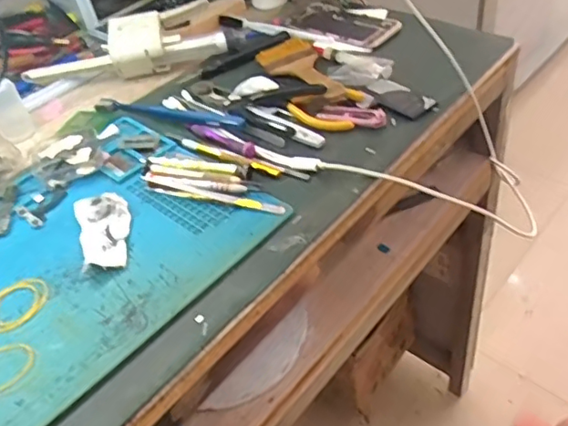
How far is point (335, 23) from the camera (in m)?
0.719
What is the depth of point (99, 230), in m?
0.464
